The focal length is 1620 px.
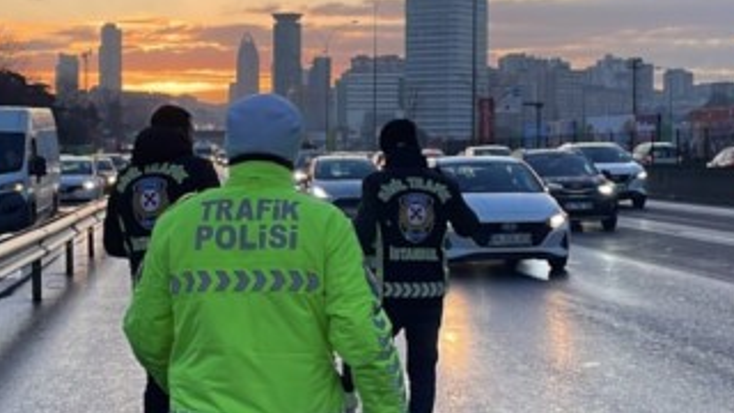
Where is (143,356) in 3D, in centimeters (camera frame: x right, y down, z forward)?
(-60, 40, 430)

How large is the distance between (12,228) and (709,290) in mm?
12405

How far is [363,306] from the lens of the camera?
3.99m

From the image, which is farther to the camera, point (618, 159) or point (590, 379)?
point (618, 159)

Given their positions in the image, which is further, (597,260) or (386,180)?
(597,260)

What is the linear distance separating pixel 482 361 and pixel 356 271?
847 cm

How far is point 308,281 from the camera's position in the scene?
13.0ft

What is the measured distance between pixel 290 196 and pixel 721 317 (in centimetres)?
1185

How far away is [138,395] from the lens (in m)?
10.8

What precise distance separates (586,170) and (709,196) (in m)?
17.4

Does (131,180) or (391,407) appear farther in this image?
(131,180)

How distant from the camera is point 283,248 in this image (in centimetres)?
398

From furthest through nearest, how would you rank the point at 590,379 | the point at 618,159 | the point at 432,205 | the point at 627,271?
1. the point at 618,159
2. the point at 627,271
3. the point at 590,379
4. the point at 432,205

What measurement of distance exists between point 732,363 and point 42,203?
17846 mm

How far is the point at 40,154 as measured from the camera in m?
28.2

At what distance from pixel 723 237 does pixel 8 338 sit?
54.7 ft

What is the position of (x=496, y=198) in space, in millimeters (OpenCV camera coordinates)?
(1620, -99, 20301)

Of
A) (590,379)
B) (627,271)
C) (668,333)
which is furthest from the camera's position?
(627,271)

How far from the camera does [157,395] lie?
24.4ft

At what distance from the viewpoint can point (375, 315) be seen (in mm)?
4040

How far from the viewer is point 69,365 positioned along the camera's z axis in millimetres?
12385

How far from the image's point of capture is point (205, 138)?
7254cm

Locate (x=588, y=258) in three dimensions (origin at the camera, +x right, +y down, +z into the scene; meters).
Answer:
(3.19, 0.75, 23.40)
